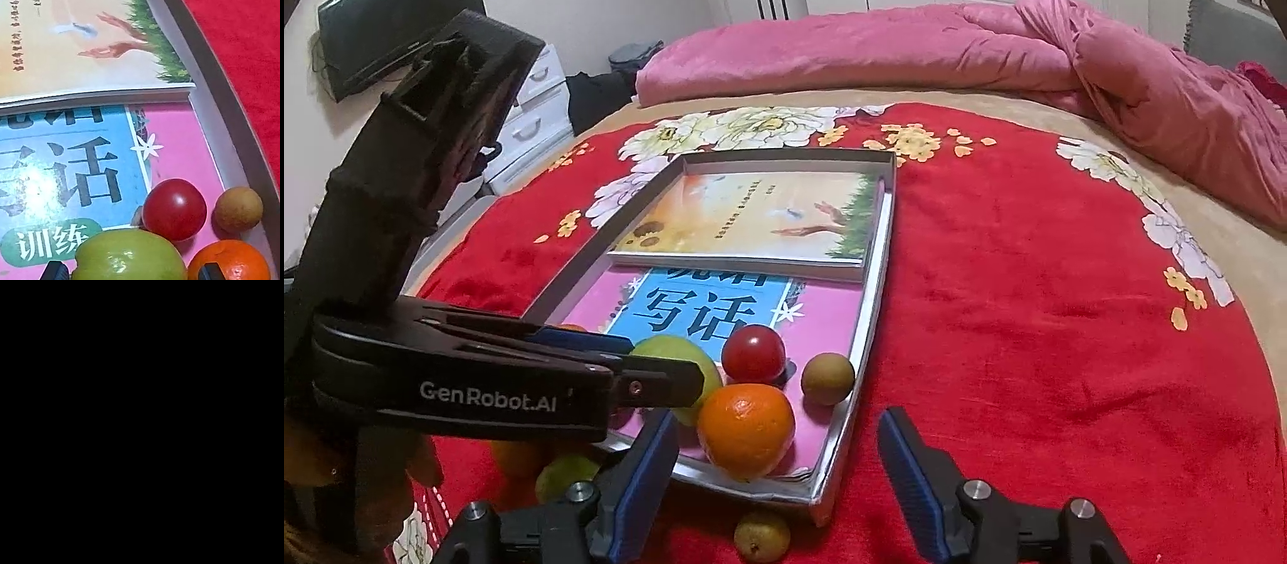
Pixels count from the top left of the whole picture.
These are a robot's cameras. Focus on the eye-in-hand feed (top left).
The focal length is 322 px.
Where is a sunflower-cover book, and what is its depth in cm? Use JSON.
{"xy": [18, 38], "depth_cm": 18.7}
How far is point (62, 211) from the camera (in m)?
0.158
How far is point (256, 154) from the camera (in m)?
0.176
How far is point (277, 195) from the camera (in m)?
0.163
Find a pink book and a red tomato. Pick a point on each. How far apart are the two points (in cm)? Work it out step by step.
Pink book: at (39, 185), depth ≈ 16.1 cm
Red tomato: at (175, 208), depth ≈ 14.9 cm
Gap across the image ≈ 6.9 cm
Depth gap = 16.1 - 14.9 = 1.2 cm
Distance = √(gap across the image² + depth gap²) = √(6.9² + 1.2²) = 7.0 cm
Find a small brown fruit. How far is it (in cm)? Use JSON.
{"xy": [238, 210], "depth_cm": 16.3}
